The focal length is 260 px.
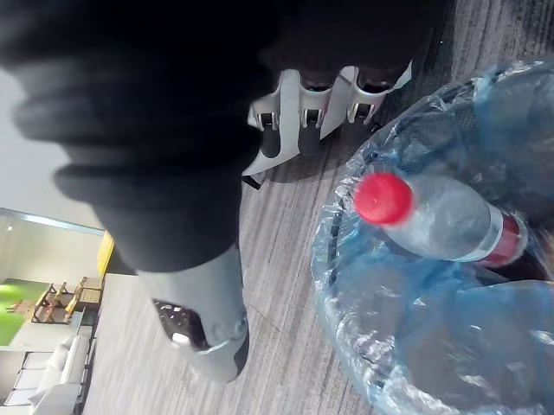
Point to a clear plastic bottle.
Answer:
[451,226]

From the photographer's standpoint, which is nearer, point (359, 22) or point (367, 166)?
point (359, 22)

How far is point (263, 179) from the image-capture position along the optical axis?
2.757ft

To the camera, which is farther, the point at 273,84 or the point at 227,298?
the point at 227,298

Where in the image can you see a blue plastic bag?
(371, 345)

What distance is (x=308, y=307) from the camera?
1.758 ft

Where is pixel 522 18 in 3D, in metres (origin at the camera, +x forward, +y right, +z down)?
(0.352, 0.355, -0.279)

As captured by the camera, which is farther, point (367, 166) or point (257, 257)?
point (257, 257)

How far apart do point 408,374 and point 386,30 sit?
16.9 cm

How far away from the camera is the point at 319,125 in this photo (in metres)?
0.190

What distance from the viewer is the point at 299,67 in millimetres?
59

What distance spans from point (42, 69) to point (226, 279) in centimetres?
5.5

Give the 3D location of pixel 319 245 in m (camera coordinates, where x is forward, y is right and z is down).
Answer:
(0.246, 0.047, 0.028)

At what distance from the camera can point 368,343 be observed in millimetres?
170

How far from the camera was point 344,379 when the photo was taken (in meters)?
0.425

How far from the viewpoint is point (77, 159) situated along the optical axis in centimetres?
4.6

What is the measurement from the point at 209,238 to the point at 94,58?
0.125 ft

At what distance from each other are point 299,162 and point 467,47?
402mm

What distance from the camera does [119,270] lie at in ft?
3.811
